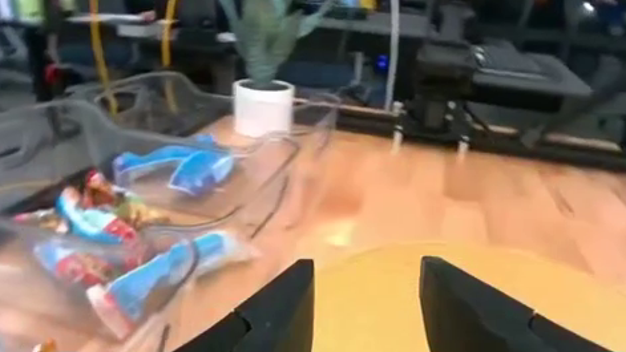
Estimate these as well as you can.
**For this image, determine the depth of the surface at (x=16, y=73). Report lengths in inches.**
156.3 inches

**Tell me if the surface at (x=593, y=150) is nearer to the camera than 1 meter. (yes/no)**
yes

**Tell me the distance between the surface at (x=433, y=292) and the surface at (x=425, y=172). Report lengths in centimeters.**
53.5 centimeters

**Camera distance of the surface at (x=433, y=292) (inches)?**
3.7 inches

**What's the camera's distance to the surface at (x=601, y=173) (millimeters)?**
667 millimeters

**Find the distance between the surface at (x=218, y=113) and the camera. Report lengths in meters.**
0.766 meters

